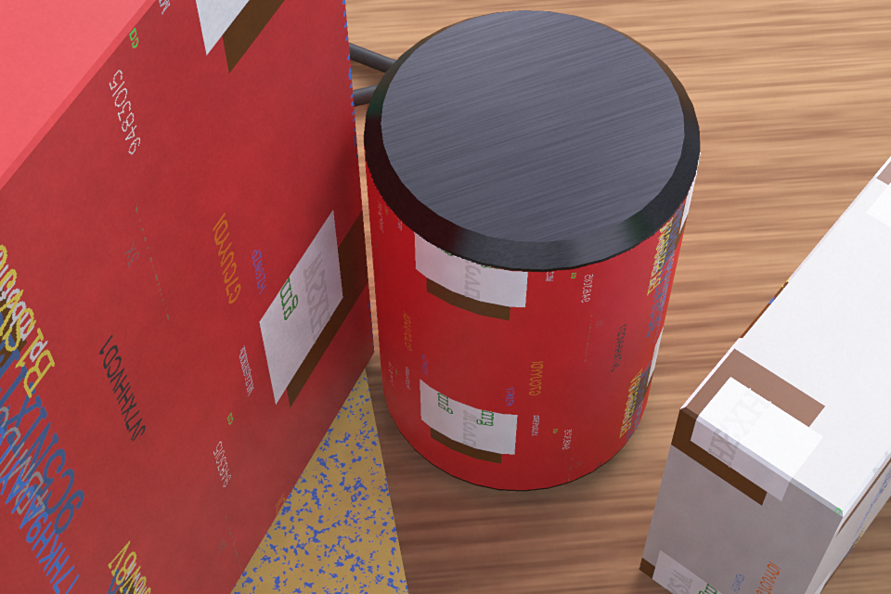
is the can at (524, 240) further away than 0.14m from cam
[A] No [B] Yes
B
How much is the distance from the can at (524, 240) to the spot at (488, 506)?
[A] 0.110m [B] 0.323m [C] 0.189m
A
How far away from the viewer does the spot at (666, 123) sit?
[A] 0.211m [B] 0.324m
B
I want to know how far the spot at (488, 506) is from the camera.
[A] 0.086m [B] 0.846m [C] 0.184m [D] 0.395m
D
If I'm looking through this camera, how far away is the spot at (630, 161)?
[A] 0.319m [B] 3.070m [C] 1.443m [D] 0.678m
A
How far away does the spot at (256, 377) sit from the point where this was shot?
[A] 0.339m [B] 0.229m
A
I want the depth gap: how far behind the spot at (130, 313) is the spot at (827, 457)?
[A] 0.020m [B] 0.040m
B
